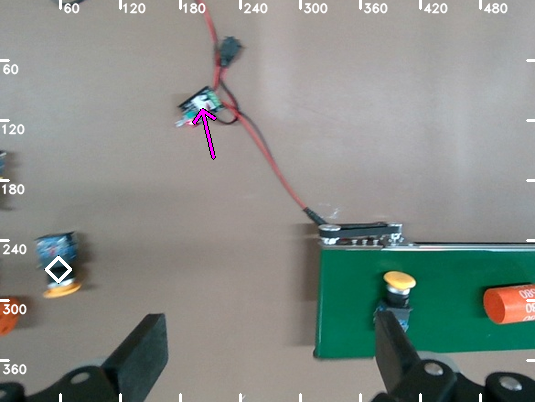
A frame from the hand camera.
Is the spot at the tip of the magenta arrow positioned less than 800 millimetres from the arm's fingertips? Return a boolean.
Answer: True
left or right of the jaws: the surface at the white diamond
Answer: Left
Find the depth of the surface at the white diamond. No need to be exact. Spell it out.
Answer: Four hundred fifty-three millimetres
